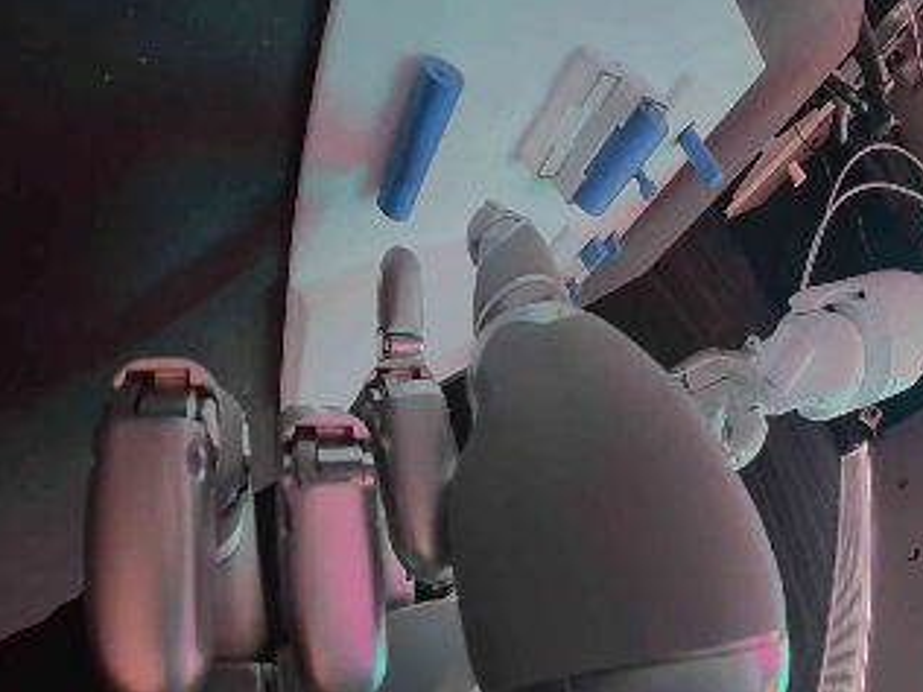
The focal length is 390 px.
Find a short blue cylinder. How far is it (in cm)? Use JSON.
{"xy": [436, 89], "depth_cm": 10.6}
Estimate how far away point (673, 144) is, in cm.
27.7
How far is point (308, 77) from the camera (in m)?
0.095
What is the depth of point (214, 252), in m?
0.116
